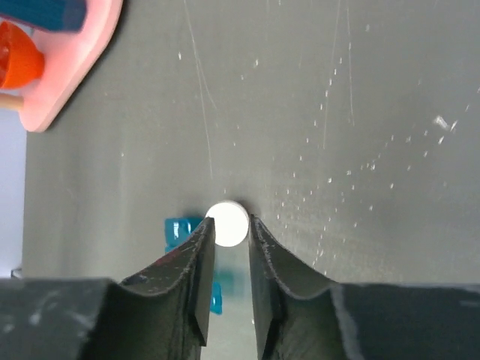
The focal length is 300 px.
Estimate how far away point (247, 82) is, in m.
0.279
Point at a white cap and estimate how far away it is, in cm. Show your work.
Position in the image: (230, 215)
Edge pixels: (222, 202), (237, 243)
Apparent size = √((237 − 222)² + (243 − 202)²) = 44 px
Real size ≈ 4.1 cm
Depth = focal length × real size / apparent size = 300 × 4.1 / 44 = 28.0 cm
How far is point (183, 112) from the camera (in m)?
0.335
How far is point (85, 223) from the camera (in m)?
0.476
